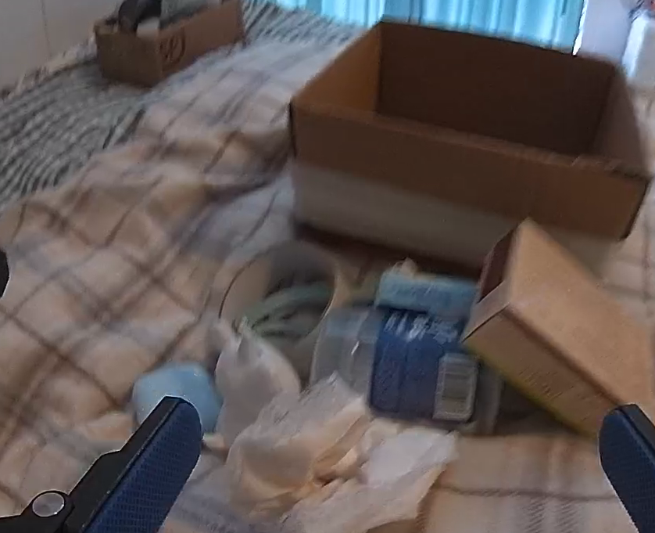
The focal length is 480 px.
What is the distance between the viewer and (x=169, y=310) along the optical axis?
0.326 metres

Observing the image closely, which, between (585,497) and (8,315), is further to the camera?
(8,315)

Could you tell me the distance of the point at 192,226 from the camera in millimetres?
369

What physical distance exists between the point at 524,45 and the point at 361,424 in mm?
348

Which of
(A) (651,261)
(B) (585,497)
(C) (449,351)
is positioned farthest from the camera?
(A) (651,261)

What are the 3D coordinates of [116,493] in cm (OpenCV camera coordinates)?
(-3.9, 3.9, 7.3)

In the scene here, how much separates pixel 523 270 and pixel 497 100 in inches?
10.16

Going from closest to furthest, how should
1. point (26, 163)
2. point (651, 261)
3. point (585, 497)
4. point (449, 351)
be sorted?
1. point (585, 497)
2. point (449, 351)
3. point (651, 261)
4. point (26, 163)

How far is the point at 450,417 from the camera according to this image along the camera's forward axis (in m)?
0.207

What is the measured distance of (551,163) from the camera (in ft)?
0.762

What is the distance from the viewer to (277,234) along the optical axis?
347 mm

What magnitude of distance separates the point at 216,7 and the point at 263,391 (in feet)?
2.132

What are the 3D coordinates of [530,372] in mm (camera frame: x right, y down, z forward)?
(86, 46, 190)

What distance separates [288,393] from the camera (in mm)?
208

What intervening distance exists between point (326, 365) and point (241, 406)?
0.045 m

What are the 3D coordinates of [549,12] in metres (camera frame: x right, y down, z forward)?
(1.050, -1.271, 1.963)

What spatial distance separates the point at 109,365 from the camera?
27.3cm

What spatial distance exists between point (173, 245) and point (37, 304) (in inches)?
4.53

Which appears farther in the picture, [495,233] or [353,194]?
[353,194]

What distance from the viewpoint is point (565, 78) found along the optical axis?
1.172 feet

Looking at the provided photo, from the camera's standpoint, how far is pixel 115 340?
0.287m

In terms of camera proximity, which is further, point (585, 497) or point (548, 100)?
point (548, 100)

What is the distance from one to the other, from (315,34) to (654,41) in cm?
153.9
